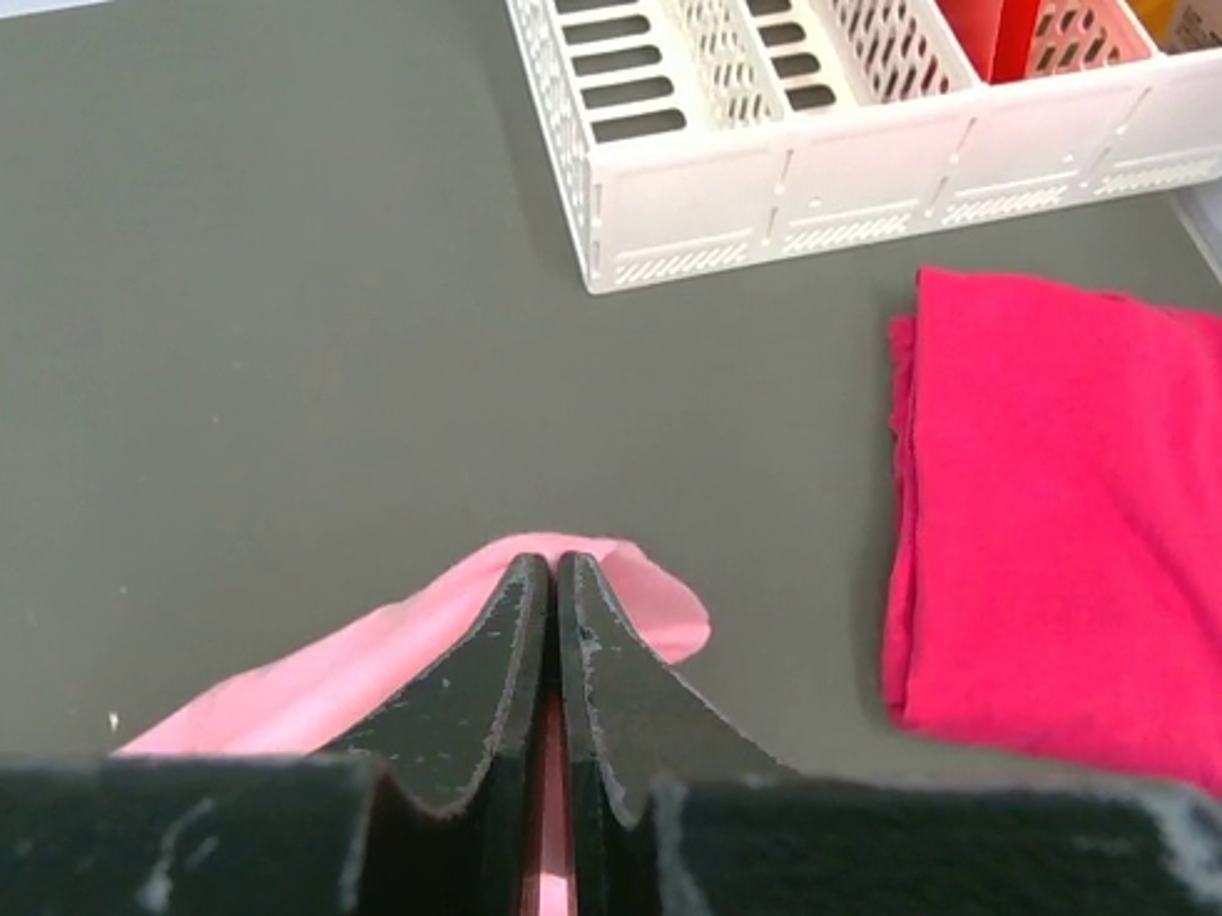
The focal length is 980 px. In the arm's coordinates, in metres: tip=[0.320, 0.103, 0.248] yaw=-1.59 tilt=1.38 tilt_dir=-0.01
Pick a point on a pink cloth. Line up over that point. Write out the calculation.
Pink cloth: at (1136, 576)
Going straight down, the gripper lands at: (575, 810)
Gap right in the picture ≈ 0.208 m
Gap up in the picture ≈ 0.076 m
Picture right, in the arm's axes = (cos(yaw), sin(yaw)) = (cos(-1.59), sin(-1.59)) = (-0.019, -1.000)
Picture up, in the arm's axes = (-sin(yaw), cos(yaw)) = (1.000, -0.019)
Move = gap right × picture right + gap up × picture up = 0.208 × (-0.019, -1.000) + 0.076 × (1.000, -0.019) = (0.072, -0.209) m
Goal = tip + move = (0.320, 0.103) + (0.072, -0.209) = (0.392, -0.106) m
Distance to move = √(0.072² + (-0.209)²) = 0.221 m
Lined up to begin with (within 0.02 m)? 0.221 ≥ 0.02, so no
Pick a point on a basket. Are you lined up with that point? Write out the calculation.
Basket: at (755, 83)
Going straight down, the gripper lands at: (575, 810)
Gap right in the picture ≈ 0.078 m
Gap up in the picture ≈ 0.283 m
Picture right, in the arm's axes = (cos(yaw), sin(yaw)) = (cos(-1.59), sin(-1.59)) = (-0.019, -1.000)
Picture up, in the arm's axes = (-sin(yaw), cos(yaw)) = (1.000, -0.019)
Move = gap right × picture right + gap up × picture up = 0.078 × (-0.019, -1.000) + 0.283 × (1.000, -0.019) = (0.282, -0.083) m
Goal = tip + move = (0.320, 0.103) + (0.282, -0.083) = (0.602, 0.020) m
Distance to move = √(0.282² + (-0.083)²) = 0.294 m
Lined up (within 0.02 m)? 0.294 ≥ 0.02, so no
